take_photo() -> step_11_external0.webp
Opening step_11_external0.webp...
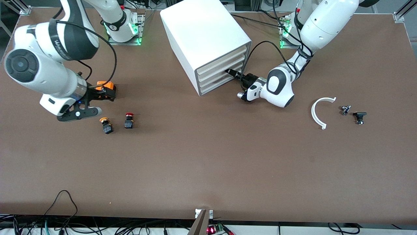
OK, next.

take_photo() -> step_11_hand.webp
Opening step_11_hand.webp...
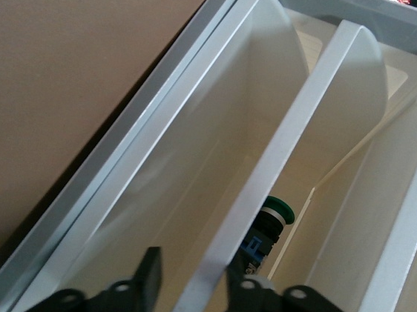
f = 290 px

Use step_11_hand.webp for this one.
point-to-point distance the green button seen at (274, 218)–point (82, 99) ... 19.0cm.
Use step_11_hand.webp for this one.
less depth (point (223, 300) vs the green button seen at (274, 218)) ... Point (223, 300).
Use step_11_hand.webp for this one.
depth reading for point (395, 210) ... 14.0cm.
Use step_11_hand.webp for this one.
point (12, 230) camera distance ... 13.5cm.
